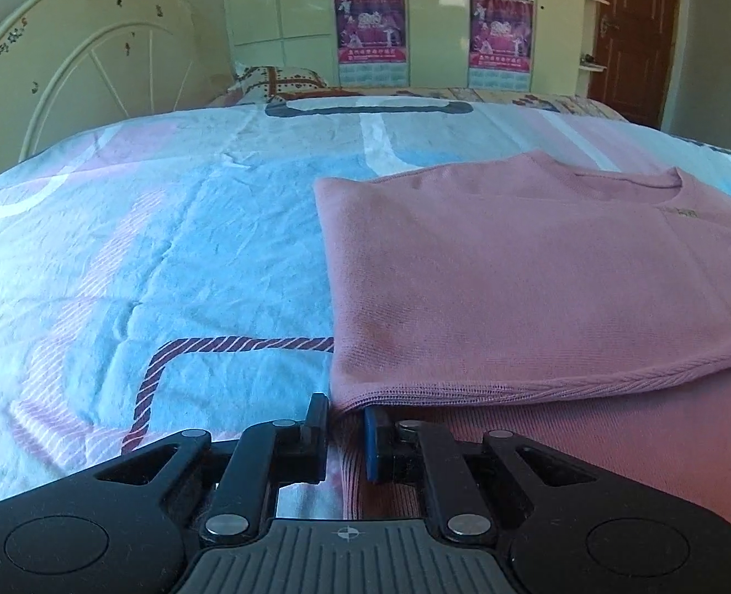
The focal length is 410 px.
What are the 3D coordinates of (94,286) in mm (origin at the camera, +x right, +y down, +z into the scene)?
(-165, -8, 215)

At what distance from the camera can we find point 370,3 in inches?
71.87

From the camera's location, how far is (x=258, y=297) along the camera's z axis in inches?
8.28

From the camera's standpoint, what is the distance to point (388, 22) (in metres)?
1.903

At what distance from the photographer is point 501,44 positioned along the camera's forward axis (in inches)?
77.81

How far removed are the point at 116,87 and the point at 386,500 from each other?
1233mm

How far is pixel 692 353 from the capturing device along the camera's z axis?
15.3 cm

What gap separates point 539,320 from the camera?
0.175 metres

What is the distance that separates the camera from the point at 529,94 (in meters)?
1.717

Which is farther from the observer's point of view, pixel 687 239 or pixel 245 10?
pixel 245 10

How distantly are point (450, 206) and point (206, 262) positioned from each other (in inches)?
6.12

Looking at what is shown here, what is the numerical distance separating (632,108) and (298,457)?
3.666 m

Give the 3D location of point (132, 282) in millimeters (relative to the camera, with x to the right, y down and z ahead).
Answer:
(-138, -9, 218)

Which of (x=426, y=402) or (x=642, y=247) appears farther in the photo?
(x=642, y=247)

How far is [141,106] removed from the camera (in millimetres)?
1042

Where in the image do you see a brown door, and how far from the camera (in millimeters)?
(629, 24), 2121 millimeters

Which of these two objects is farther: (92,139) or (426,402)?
(92,139)

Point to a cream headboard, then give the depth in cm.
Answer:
(72, 68), 69.6 cm

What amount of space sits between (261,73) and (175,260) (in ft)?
4.866
